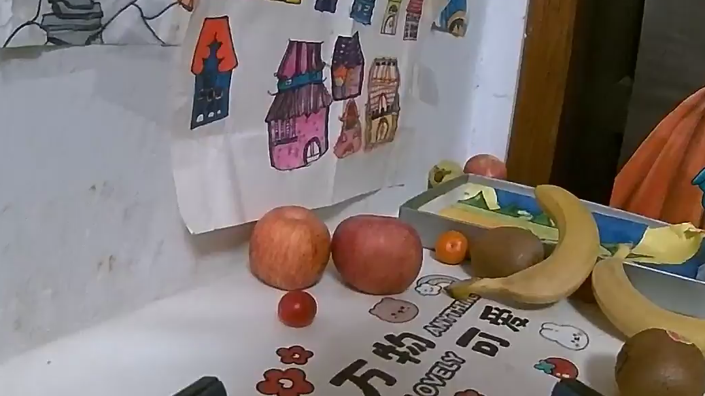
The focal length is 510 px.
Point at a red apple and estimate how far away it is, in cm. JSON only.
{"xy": [291, 240], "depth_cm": 35.4}
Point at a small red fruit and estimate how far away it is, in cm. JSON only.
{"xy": [295, 305], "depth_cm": 32.0}
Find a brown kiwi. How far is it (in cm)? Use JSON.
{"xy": [657, 366], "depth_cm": 26.1}
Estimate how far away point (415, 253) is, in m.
0.38
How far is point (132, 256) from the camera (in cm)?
30.4
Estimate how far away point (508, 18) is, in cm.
71.7
